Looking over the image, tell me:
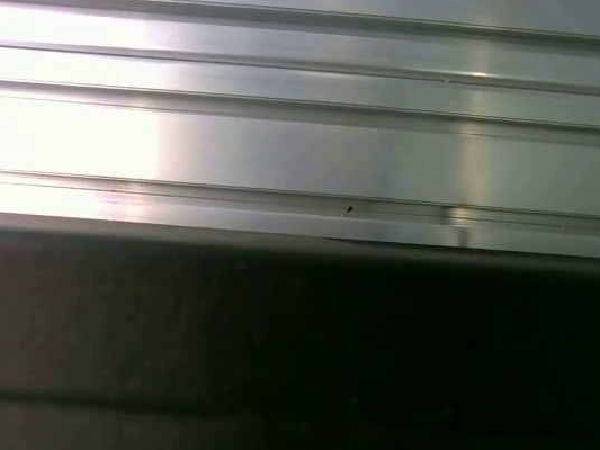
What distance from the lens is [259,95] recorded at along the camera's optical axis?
0.623 ft

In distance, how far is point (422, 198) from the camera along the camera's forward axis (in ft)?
0.66

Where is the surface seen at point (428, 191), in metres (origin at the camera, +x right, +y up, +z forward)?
(0.058, 0.015, 0.200)

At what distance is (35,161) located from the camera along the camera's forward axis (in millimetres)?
194

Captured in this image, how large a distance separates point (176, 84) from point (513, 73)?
0.14 metres

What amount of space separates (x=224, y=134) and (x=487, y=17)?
121 millimetres

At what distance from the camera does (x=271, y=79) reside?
190 millimetres

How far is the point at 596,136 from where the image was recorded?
19.5cm

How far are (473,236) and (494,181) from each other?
2.7cm

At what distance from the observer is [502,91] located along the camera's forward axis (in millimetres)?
190

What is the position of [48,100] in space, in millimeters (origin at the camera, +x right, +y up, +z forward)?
(-108, 53, 191)

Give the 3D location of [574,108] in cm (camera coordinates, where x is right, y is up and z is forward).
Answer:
(11.7, 5.0, 18.8)

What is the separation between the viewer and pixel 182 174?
0.20 metres

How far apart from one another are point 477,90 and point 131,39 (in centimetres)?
14.9

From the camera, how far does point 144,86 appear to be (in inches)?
7.47

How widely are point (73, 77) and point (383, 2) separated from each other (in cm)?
13.4

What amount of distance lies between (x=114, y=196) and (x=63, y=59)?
0.06 m

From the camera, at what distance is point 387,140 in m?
0.20
